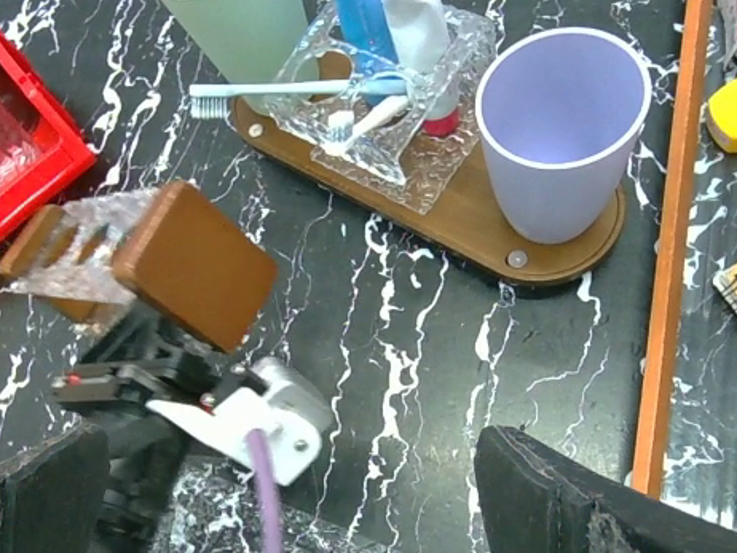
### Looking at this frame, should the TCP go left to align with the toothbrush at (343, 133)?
no

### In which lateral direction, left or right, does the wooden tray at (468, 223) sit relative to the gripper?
right

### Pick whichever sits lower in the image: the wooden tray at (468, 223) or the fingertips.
the fingertips

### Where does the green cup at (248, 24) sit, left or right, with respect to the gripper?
left

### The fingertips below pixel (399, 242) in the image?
yes

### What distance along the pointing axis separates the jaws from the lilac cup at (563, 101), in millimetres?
~237mm

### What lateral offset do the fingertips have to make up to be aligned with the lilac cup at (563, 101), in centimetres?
14.0cm to the right

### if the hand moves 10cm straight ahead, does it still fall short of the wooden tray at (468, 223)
yes

